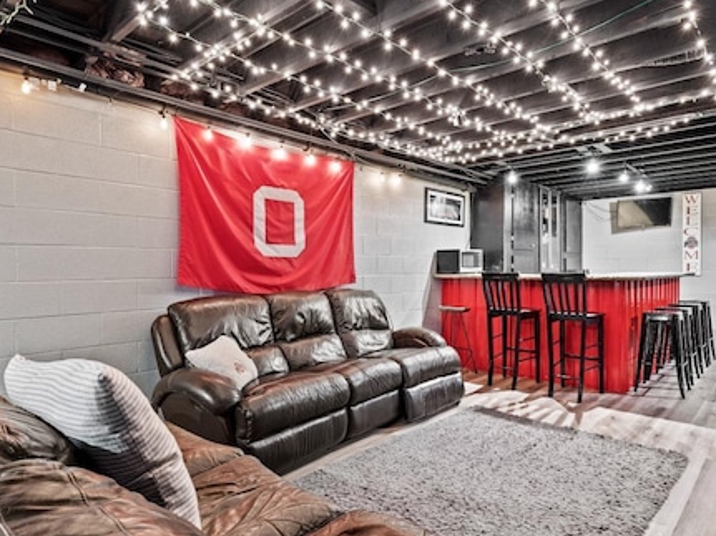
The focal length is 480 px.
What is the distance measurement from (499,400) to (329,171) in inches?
104

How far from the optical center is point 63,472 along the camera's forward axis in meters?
0.81

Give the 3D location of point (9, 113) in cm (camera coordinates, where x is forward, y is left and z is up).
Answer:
(299, 196, 87)

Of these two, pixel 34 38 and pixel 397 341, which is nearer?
pixel 34 38

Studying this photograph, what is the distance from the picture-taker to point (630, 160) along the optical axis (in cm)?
548

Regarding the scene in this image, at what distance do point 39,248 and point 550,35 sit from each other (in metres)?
3.30

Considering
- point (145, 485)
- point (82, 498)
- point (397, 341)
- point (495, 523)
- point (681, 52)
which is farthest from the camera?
point (397, 341)

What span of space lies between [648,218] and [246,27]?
6.97 meters

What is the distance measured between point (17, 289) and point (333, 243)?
2415mm

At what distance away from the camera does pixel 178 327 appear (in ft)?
10.9

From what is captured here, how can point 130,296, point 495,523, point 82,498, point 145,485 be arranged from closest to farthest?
point 82,498
point 145,485
point 495,523
point 130,296

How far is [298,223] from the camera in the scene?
4.34 m

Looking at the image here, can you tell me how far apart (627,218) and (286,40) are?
6.64m

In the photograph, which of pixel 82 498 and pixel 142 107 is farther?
pixel 142 107

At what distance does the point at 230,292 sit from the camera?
394 cm

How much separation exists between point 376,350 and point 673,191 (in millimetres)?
5872

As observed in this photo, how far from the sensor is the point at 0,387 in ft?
9.49

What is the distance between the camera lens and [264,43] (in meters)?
3.10

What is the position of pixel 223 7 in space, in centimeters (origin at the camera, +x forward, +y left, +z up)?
(271, 70, 138)

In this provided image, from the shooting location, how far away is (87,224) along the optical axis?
128 inches

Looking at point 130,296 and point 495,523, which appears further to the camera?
point 130,296

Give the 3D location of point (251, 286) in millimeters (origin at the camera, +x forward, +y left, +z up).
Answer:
(4004, 844, -158)

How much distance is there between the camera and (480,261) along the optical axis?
6049 mm
